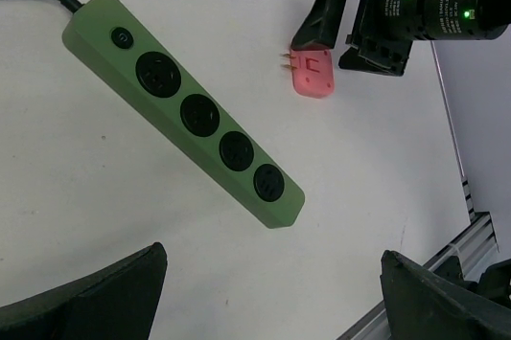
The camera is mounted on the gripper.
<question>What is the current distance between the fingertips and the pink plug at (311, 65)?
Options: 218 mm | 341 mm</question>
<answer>341 mm</answer>
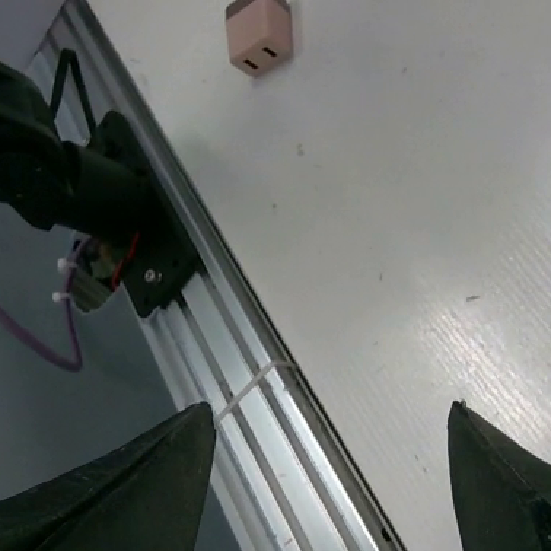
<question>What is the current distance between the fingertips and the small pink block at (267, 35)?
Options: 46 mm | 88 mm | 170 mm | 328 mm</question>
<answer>328 mm</answer>
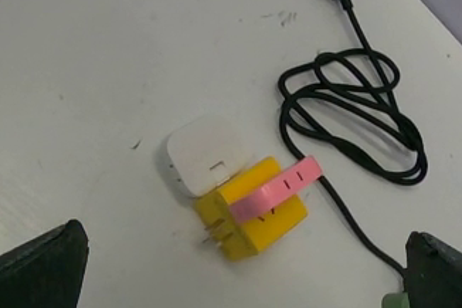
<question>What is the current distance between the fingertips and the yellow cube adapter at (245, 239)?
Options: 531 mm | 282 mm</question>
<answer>282 mm</answer>
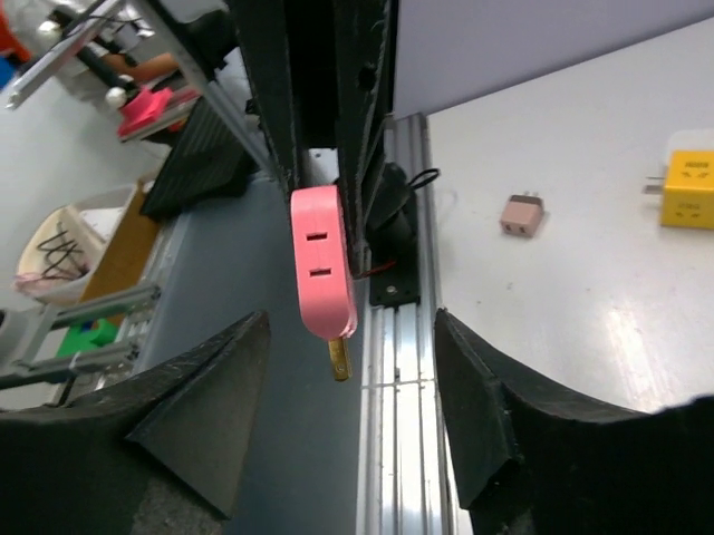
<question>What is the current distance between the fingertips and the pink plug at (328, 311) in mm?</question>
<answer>8 mm</answer>
